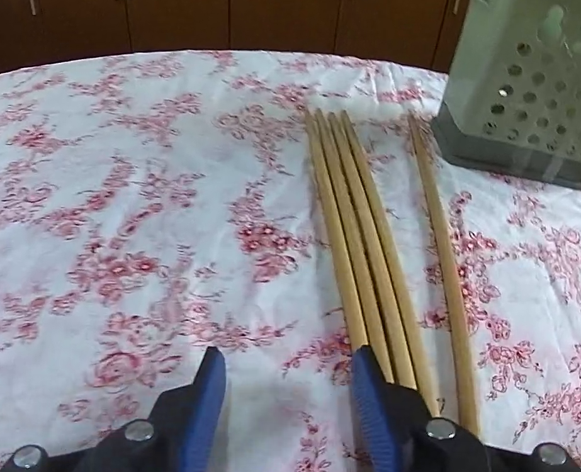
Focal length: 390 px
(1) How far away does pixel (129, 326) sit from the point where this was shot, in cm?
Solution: About 13.8 cm from the camera.
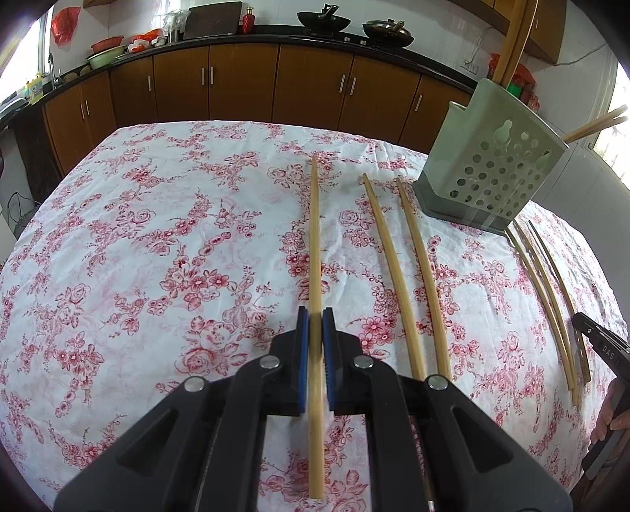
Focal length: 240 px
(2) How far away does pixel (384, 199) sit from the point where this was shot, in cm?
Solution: About 20.9 cm from the camera.
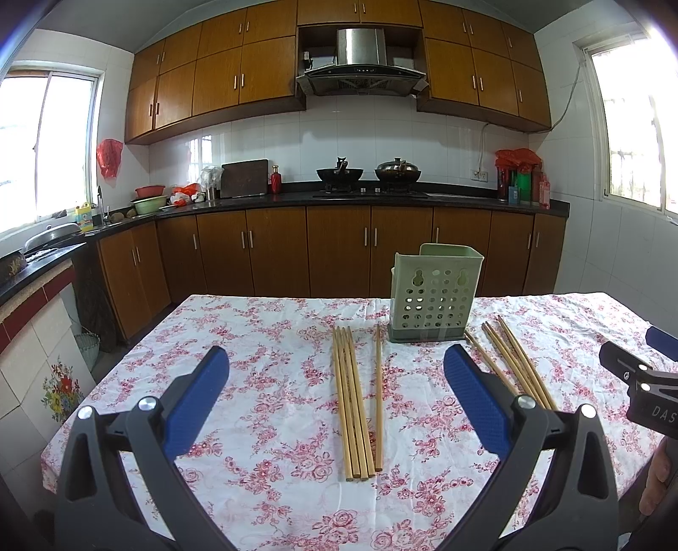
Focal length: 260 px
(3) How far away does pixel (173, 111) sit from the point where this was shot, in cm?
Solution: About 138.6 cm from the camera.
